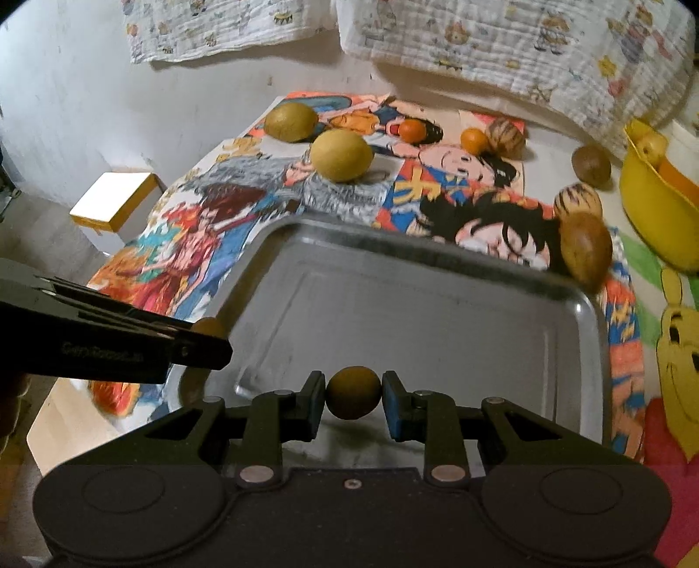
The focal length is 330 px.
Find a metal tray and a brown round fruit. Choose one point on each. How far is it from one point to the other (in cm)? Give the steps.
Metal tray: at (323, 294), depth ≈ 25.3 cm
Brown round fruit: at (353, 393), depth ≈ 12.8 cm
Gap across the image ≈ 4.8 cm
Depth gap = 25.3 - 12.8 = 12.5 cm
Distance = √(gap across the image² + depth gap²) = √(4.8² + 12.5²) = 13.4 cm
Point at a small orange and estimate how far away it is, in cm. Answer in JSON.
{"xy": [474, 140], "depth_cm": 33.7}
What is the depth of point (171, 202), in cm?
32.1
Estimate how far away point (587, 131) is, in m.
0.305
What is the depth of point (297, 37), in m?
0.350
